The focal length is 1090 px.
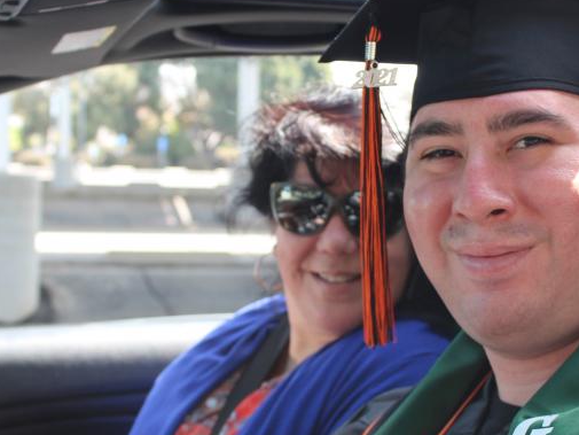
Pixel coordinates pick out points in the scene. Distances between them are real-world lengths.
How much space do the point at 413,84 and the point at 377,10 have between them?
128 millimetres

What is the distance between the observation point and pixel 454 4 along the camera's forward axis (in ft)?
5.16

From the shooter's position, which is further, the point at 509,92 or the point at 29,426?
the point at 29,426

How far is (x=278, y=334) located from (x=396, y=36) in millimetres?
977

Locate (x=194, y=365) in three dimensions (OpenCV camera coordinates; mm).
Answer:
(-215, 335, 2483)

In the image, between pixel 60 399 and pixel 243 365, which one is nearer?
pixel 243 365

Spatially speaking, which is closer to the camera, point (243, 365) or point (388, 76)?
point (388, 76)

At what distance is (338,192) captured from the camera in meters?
2.30

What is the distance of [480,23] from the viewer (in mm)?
1528

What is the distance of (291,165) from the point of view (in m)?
2.39

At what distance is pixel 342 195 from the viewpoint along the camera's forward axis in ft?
7.52

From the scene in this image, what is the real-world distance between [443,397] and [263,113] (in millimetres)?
1073

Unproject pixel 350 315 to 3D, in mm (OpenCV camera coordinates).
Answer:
(128, 205, 2287)

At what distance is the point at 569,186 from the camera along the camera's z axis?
1.44 m

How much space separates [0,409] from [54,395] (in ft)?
0.47

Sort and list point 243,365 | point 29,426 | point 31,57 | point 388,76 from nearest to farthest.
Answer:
point 388,76, point 31,57, point 243,365, point 29,426

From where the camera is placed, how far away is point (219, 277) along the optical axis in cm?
997

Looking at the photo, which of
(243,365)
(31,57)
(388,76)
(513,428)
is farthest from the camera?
(243,365)

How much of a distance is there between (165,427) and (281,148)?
65 cm

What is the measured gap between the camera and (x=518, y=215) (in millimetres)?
1450

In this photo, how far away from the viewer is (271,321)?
101 inches

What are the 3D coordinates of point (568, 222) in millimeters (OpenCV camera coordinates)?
(368, 6, 1430)

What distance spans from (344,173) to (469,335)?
73 cm
